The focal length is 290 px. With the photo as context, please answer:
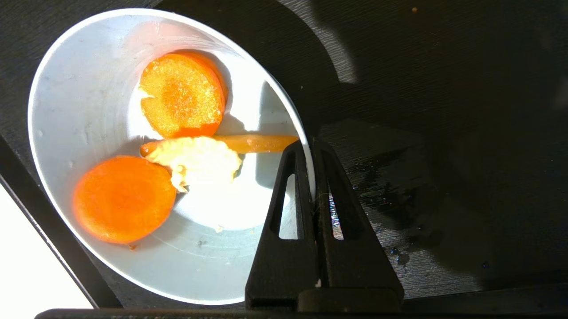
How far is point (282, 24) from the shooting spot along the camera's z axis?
15.5cm

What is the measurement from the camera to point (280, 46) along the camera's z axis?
0.157m

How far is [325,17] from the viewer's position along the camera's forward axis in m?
0.154

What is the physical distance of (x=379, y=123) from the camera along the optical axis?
16.2 centimetres

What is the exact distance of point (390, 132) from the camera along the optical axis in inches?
6.32
